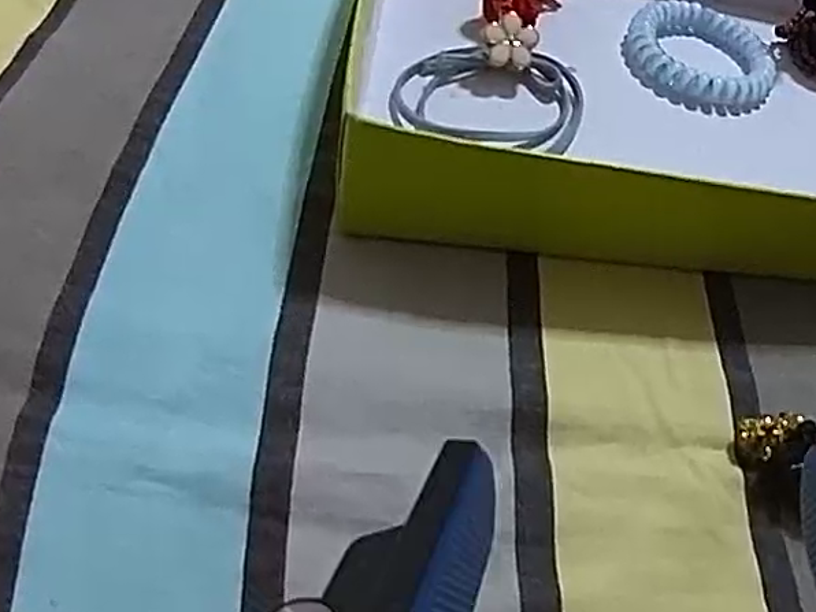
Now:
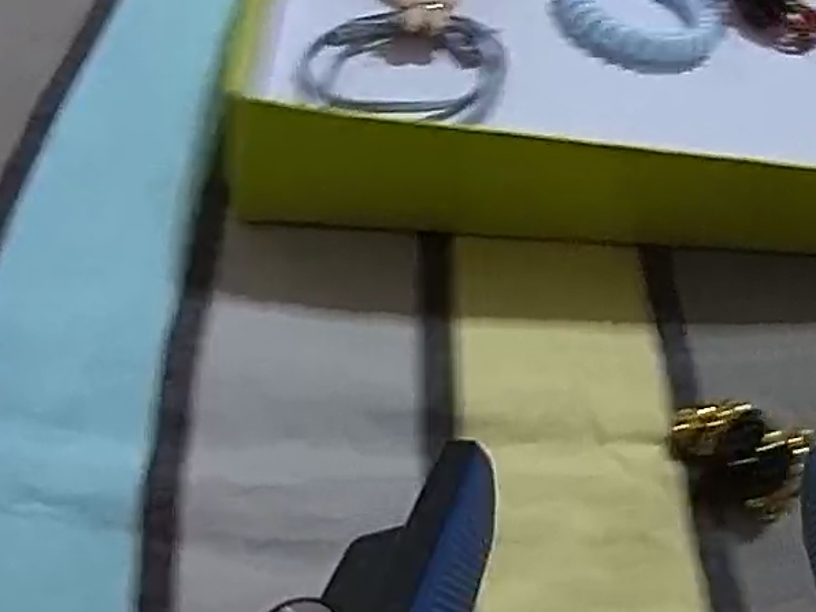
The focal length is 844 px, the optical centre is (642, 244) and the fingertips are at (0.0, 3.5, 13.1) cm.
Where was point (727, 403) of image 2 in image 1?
[784, 415]
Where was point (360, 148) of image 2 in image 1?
[455, 171]
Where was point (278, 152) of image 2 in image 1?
[379, 172]
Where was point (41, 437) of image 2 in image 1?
[153, 423]
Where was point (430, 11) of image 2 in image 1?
[514, 48]
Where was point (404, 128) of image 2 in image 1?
[494, 154]
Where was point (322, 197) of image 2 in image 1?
[420, 215]
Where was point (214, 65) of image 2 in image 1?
[310, 88]
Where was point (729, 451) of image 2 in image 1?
[784, 458]
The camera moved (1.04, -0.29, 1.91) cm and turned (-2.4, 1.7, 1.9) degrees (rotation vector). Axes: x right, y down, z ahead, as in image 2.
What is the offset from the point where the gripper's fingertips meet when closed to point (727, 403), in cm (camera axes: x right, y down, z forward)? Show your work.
Same point in image 1: (784, 415)
Lens distortion: too large to triangulate
Depth ≈ 17.7 cm
Right of the camera = (x − centre x) × depth ÷ focal length = (727 − 642) × 17.7 ÷ 844 = 1.8 cm
Down from the camera = (y − centre y) × depth ÷ focal length = (403 − 244) × 17.7 ÷ 844 = 3.3 cm
From the fingertips = (right, down, depth) − fingertips = (1.8, 3.3, 17.7) − (0.0, 3.5, 13.1) = (1.8, -0.2, 4.6) cm
If I closed now, would that point be between the fingertips? no
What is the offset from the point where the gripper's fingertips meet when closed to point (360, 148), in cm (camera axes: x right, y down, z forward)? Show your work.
Same point in image 1: (455, 171)
Lens distortion: too large to triangulate
Depth ≈ 16.0 cm
Right of the camera ≈ -5.6 cm
Down from the camera ≈ -1.9 cm
From the fingertips = (right, down, depth) − fingertips = (-5.6, -1.9, 16.0) − (0.0, 3.5, 13.1) = (-5.6, -5.4, 2.9) cm
If I closed now, would that point be between the fingertips? no
